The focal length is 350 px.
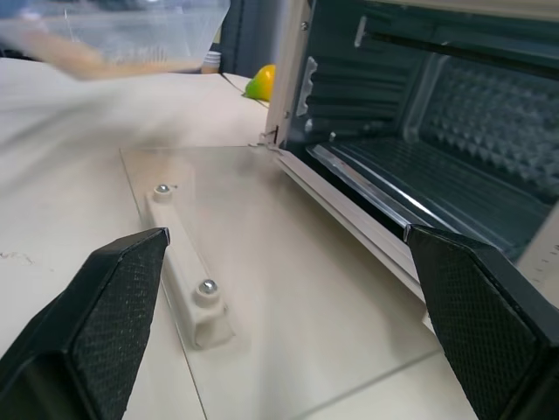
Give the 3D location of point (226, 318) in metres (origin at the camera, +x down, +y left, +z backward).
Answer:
(0.067, 0.029, -0.209)

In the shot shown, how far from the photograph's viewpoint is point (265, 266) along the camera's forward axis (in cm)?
25.8

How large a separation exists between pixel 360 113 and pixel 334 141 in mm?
44

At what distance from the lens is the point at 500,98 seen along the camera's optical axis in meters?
0.356

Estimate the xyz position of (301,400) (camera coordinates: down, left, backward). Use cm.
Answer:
(9.7, -1.4, -17.4)

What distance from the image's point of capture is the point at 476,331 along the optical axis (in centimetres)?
6.9

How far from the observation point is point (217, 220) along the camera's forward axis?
0.977 feet

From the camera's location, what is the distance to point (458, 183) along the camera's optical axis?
34.5cm

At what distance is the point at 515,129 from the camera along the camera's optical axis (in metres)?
0.349

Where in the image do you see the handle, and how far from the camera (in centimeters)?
(184, 293), 19.3 centimeters

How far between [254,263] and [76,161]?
22.1 centimetres

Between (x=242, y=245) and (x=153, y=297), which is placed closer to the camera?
(x=153, y=297)

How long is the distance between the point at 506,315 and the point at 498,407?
1.7 centimetres

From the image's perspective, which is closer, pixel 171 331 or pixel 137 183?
pixel 171 331

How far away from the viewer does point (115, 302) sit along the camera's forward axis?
0.222ft

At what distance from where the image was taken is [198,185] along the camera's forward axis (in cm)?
34.0
